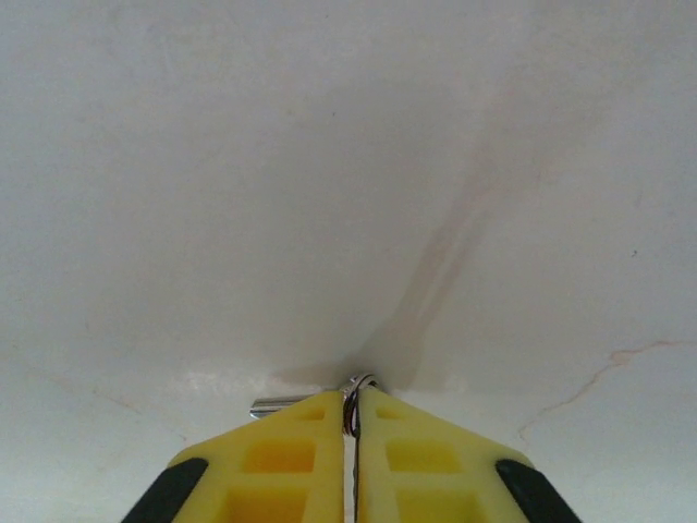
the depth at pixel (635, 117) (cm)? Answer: about 8.3cm
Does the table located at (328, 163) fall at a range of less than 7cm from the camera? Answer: nope
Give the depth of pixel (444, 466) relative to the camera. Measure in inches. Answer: about 2.8in
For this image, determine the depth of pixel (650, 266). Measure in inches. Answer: about 3.6in
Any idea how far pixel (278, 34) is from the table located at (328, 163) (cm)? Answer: about 2.6cm
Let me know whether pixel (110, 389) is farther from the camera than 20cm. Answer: nope
